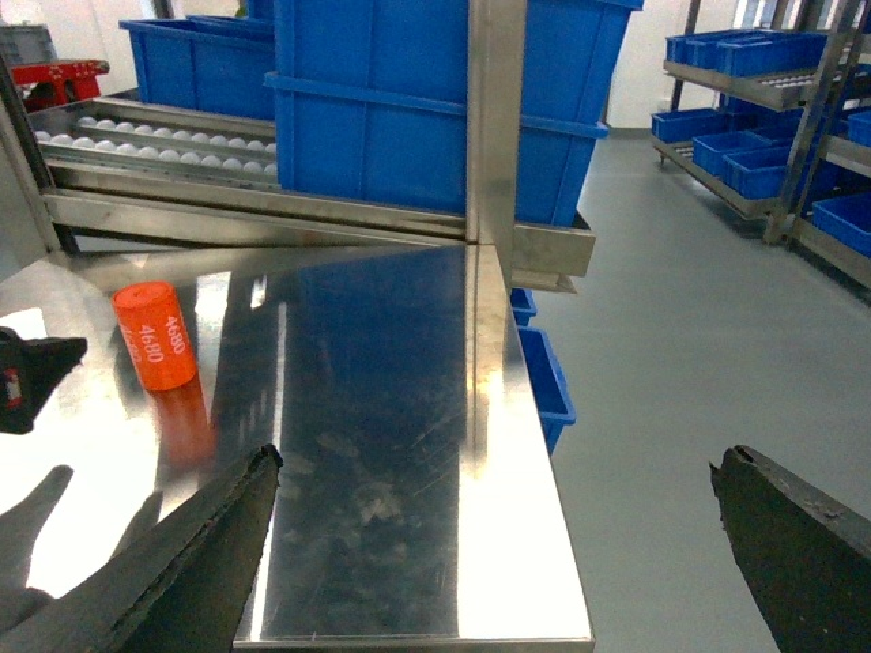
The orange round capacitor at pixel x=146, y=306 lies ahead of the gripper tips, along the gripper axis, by 30 cm.
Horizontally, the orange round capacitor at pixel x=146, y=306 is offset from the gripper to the left.
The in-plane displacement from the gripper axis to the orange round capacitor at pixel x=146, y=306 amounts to 25 cm to the left and 12 cm down.
